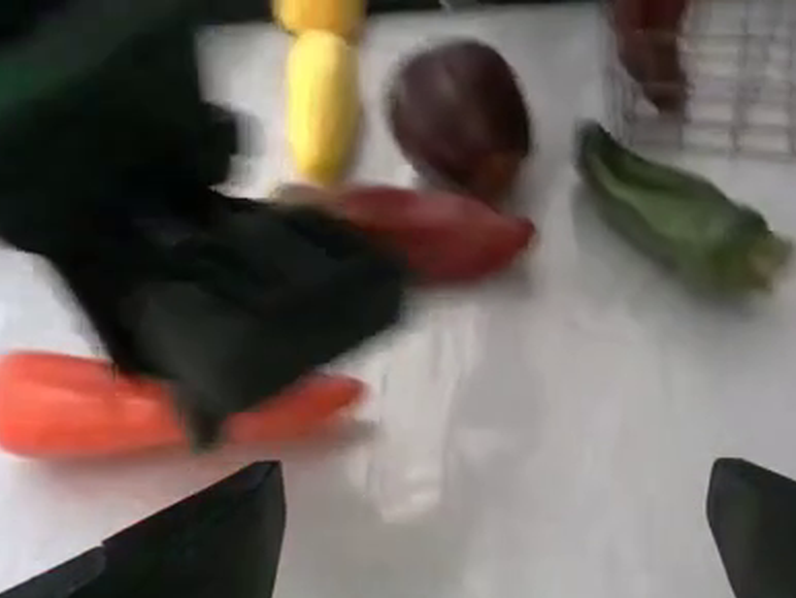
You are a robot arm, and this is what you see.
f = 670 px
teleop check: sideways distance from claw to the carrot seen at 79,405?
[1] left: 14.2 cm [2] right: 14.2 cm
1
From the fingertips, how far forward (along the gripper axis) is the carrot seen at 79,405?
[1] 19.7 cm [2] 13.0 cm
2
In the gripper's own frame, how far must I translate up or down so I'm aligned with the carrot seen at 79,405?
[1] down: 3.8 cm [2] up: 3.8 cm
1
